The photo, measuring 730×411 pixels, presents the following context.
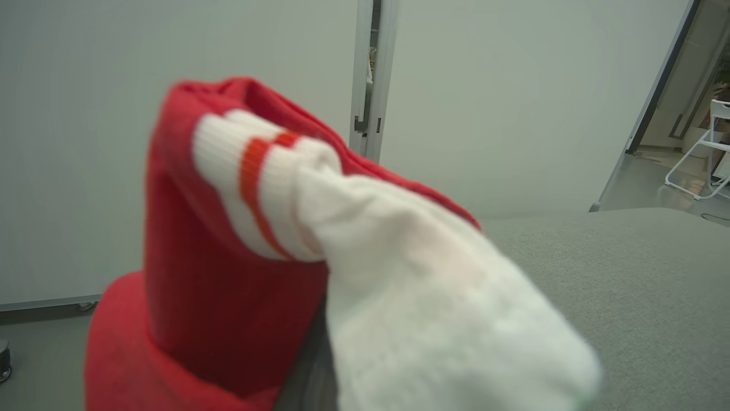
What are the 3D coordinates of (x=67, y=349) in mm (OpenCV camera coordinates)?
(-651, 318, 571)

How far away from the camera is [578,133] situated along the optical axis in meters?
0.873

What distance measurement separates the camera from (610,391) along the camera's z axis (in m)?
0.233

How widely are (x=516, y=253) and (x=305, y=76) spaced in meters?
0.517

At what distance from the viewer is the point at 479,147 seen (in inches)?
30.90

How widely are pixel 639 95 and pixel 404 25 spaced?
34.44 inches

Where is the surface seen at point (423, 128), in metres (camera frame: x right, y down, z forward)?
(0.150, -0.192, 0.709)

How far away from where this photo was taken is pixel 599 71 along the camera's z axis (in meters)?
0.789

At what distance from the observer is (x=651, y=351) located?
272mm

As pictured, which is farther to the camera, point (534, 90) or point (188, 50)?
point (534, 90)

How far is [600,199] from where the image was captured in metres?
1.060

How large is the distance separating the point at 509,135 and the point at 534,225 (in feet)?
1.202

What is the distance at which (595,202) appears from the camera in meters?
1.060

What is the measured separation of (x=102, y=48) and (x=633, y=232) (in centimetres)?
102.8

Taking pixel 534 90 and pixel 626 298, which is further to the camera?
pixel 534 90

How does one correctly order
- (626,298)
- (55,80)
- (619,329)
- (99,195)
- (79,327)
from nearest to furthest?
(619,329)
(626,298)
(55,80)
(99,195)
(79,327)

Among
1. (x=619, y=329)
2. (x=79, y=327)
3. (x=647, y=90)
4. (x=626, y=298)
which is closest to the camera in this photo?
(x=619, y=329)

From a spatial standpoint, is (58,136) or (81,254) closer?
(58,136)

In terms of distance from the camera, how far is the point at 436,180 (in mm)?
789

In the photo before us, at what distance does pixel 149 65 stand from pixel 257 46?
19.3cm

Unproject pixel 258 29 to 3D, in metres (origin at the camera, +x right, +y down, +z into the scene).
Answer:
(-0.200, -0.328, 0.516)

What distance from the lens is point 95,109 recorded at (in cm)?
48.7

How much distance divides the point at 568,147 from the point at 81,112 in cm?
124.3
